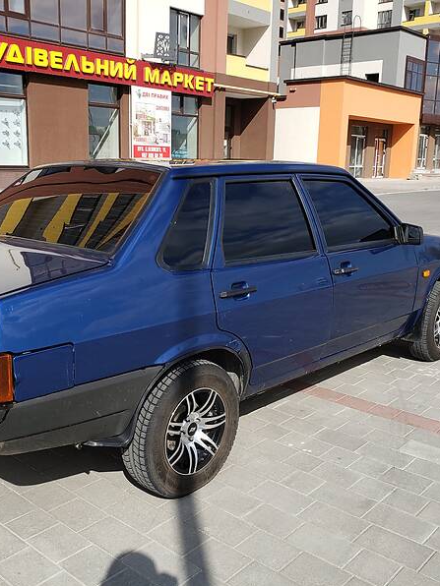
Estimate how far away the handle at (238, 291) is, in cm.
239.3
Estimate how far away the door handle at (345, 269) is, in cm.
299.1
